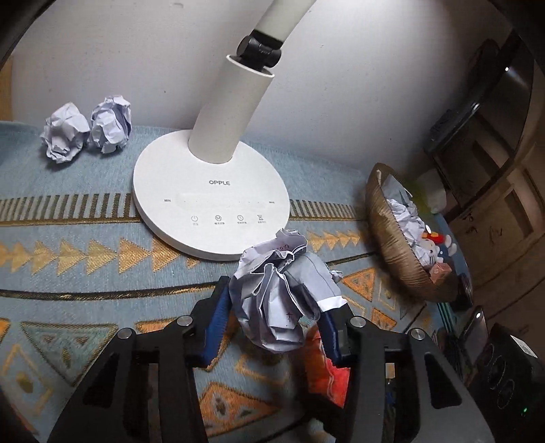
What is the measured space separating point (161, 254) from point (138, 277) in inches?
1.02

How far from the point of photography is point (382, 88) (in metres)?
0.243

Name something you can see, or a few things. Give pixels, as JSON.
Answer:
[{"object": "patterned blue-and-orange woven mat", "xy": [85, 245]}]

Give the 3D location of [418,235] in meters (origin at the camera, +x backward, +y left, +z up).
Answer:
(-0.245, -0.213, -0.011)

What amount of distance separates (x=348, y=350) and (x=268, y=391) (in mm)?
96

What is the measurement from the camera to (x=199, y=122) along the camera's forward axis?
6.64 inches

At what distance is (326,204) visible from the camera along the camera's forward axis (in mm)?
288

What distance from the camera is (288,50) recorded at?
6.85 inches

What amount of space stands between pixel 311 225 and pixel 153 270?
0.178 m

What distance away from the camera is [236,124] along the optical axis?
6.65 inches

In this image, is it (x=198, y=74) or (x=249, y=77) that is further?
(x=198, y=74)

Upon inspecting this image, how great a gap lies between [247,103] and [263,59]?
41 mm

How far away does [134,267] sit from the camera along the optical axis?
4.86 inches

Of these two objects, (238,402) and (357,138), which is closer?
(238,402)

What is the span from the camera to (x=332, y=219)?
0.274 meters

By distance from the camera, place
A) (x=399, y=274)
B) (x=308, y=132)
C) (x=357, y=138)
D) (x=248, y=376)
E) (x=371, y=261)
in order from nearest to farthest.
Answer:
1. (x=248, y=376)
2. (x=399, y=274)
3. (x=371, y=261)
4. (x=308, y=132)
5. (x=357, y=138)

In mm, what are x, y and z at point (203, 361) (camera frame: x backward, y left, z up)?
(-61, 24, -48)

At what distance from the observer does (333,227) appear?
0.873 ft
